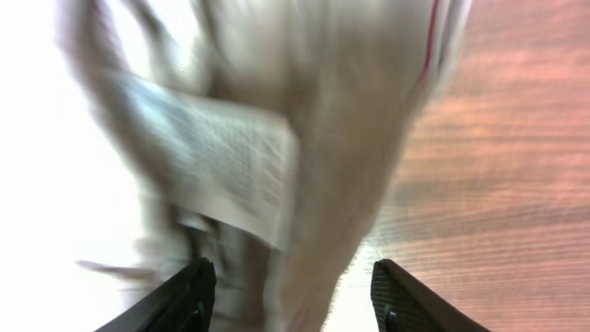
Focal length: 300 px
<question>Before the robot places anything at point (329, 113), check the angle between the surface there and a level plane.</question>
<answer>1 degree</answer>
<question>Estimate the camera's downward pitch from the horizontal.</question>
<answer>67 degrees</answer>
